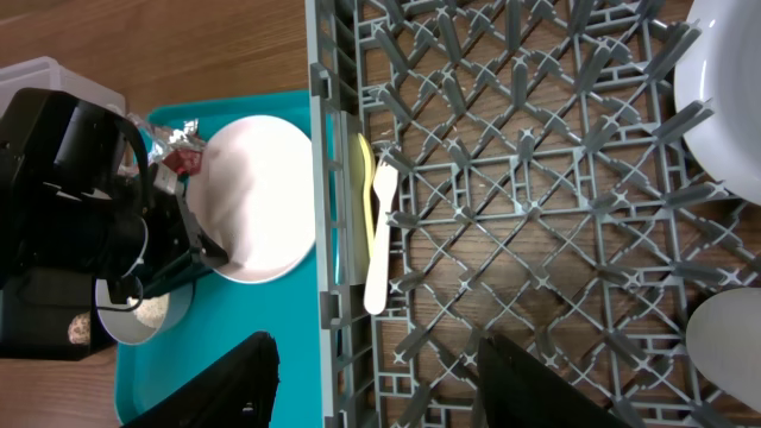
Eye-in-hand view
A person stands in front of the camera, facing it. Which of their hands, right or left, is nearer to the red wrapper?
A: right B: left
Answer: A
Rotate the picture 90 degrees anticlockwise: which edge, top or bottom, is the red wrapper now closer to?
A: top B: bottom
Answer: B
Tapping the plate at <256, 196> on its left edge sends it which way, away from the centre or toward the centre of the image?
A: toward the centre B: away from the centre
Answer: A
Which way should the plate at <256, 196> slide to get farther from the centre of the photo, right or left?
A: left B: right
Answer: A
